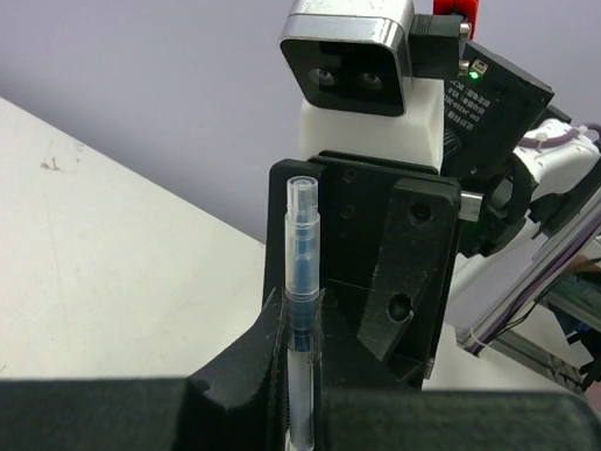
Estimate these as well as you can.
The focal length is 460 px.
Input: the depth at the surface at (226, 89)?
a: 1.53 metres
b: 0.73 metres
Output: b
Input: Which has the lower depth value, the surface at (501, 36) or the surface at (216, 201)?
a: the surface at (501, 36)
b: the surface at (216, 201)
Output: a
Input: I'd like to know the distance between the surface at (216, 201) and the surface at (213, 223).
a: 0.24 metres
b: 0.11 metres
c: 0.16 metres
d: 0.07 metres
Output: d
Input: Along the viewing direction, how far away is the surface at (579, 223)?
a: 2.30 metres
b: 0.67 metres
c: 0.36 metres
d: 1.24 metres
Output: b
Input: How far away does the surface at (63, 49) sit from the point where this was shot?
a: 0.32 metres
b: 0.49 metres
c: 1.15 metres
d: 0.75 metres
Output: d
